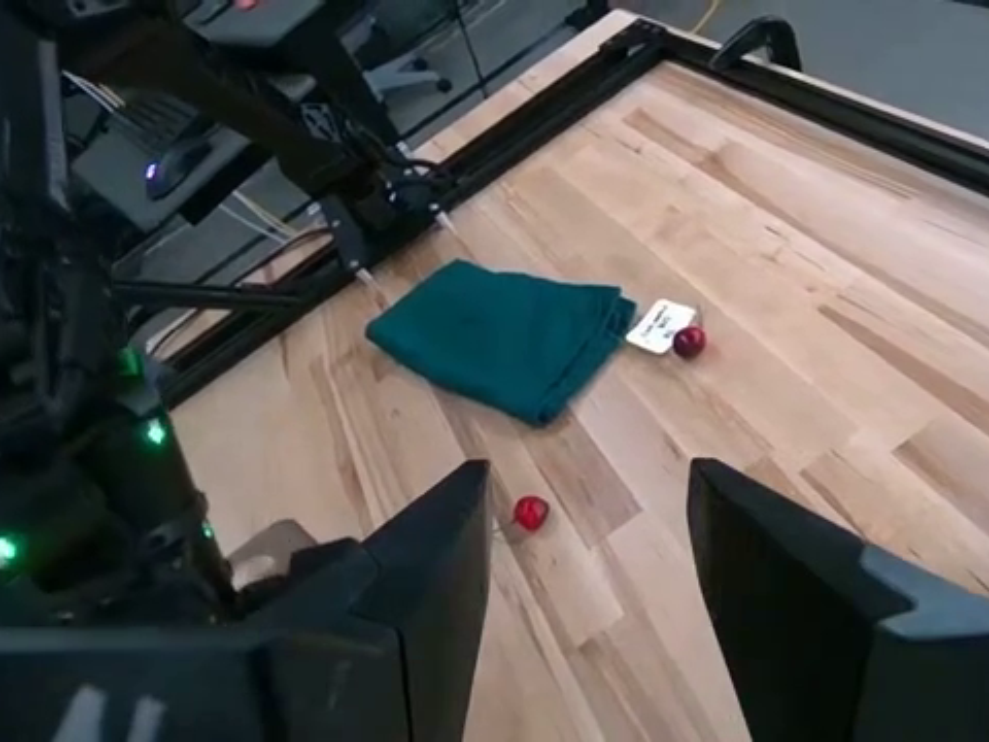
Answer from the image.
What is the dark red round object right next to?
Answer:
A small white tag
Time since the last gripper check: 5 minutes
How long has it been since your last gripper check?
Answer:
It has been 5 minutes since my last gripper check.
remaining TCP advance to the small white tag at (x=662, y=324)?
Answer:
0.399 metres.
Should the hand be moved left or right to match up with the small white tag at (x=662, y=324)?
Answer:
Right.
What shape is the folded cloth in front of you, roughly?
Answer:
Roughly rectangular
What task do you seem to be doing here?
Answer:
Picking up small round objects
